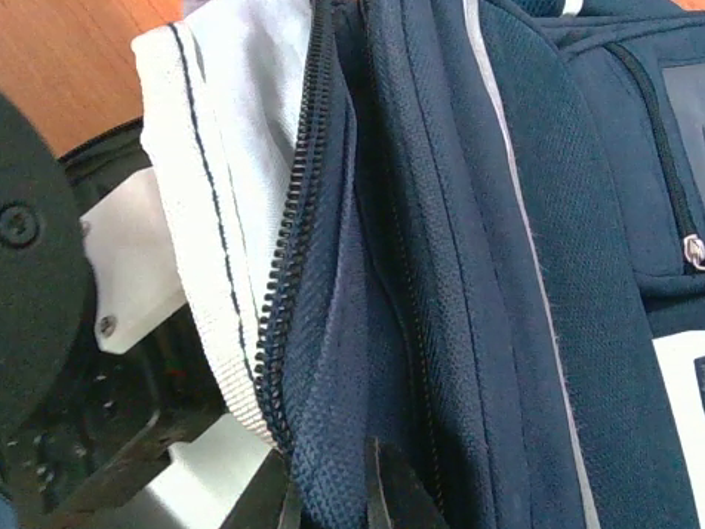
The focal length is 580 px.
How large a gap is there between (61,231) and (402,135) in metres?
0.084

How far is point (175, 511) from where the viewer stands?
226mm

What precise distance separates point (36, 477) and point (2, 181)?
105 millimetres

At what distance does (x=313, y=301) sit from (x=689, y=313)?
0.730ft

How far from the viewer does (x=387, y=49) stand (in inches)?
5.78

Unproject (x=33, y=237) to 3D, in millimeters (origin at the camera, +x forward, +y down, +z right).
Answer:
(77, -4, -44)

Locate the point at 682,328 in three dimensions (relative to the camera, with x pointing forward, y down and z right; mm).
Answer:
(251, 27, 140)

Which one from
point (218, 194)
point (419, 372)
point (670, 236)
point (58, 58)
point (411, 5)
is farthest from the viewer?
point (58, 58)

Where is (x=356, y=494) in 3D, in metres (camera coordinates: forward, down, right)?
(0.080, 0.032, 0.000)

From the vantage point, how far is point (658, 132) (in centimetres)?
27.2

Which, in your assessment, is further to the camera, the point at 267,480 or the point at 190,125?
the point at 190,125

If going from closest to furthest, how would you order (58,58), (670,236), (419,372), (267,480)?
(267,480) < (419,372) < (670,236) < (58,58)

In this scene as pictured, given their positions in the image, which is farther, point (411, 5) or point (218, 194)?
point (411, 5)

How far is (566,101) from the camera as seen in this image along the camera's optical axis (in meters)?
0.222

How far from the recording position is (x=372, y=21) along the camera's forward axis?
0.152 m

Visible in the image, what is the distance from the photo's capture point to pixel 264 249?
4.20 inches

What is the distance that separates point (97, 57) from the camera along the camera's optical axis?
323 mm

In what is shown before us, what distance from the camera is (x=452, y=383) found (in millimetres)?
124

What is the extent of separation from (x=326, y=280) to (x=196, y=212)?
0.102ft

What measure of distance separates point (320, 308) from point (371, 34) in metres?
0.090

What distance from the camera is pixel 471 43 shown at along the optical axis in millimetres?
179

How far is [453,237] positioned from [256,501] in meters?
0.080

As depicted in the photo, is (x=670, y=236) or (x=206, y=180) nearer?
(x=206, y=180)
